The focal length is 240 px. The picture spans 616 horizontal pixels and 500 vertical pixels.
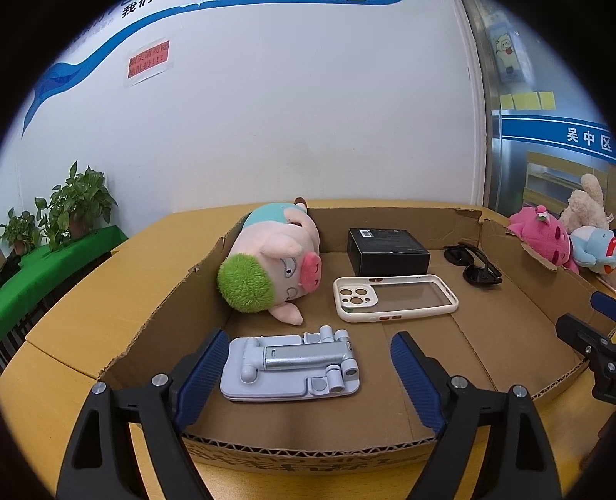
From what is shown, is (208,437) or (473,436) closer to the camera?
(473,436)

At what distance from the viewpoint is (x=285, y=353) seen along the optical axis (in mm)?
176

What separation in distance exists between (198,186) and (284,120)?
0.415m

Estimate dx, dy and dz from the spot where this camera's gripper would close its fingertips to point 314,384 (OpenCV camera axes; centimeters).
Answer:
(0.4, 5.3, 2.9)

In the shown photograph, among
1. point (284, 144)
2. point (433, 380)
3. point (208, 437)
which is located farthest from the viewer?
point (284, 144)

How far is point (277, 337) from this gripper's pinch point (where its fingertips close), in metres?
0.083

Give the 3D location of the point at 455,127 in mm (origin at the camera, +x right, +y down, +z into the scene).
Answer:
(595, -568, 710)

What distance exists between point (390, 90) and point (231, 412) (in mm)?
985

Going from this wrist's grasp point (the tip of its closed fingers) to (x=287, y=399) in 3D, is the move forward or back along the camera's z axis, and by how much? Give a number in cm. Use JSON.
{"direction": "forward", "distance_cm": 2.6}

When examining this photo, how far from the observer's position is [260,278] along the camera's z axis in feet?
0.706

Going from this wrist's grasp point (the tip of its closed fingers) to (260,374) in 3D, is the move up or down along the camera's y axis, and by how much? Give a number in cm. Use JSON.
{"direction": "down", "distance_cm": 4.8}

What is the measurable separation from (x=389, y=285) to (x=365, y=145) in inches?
26.27

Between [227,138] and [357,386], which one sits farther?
[227,138]

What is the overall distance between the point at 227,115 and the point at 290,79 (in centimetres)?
26.5

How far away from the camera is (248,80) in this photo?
644 mm

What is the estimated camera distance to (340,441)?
0.422 ft

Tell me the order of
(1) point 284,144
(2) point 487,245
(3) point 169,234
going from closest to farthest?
1. (2) point 487,245
2. (3) point 169,234
3. (1) point 284,144

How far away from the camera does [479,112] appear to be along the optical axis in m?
0.659

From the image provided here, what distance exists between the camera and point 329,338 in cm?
19.5

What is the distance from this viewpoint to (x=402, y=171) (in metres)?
0.809

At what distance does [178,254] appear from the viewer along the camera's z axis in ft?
1.462

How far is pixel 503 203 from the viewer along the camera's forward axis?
2.516ft

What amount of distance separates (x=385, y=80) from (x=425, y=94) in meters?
0.172

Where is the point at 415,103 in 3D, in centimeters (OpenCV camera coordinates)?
(40.1, -62.1, 67.8)

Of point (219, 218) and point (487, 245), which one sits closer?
point (487, 245)

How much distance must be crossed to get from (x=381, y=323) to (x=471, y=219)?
1.031 ft

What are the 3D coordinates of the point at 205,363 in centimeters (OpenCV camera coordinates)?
(-4.2, 3.9, 8.3)
